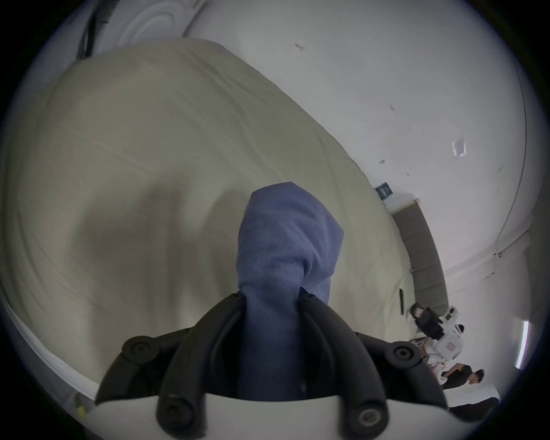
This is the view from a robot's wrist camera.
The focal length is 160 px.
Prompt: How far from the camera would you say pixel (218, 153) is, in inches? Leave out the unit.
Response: 8.7

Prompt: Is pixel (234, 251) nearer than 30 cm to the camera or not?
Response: yes

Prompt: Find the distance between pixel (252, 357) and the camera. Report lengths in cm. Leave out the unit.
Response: 6.5

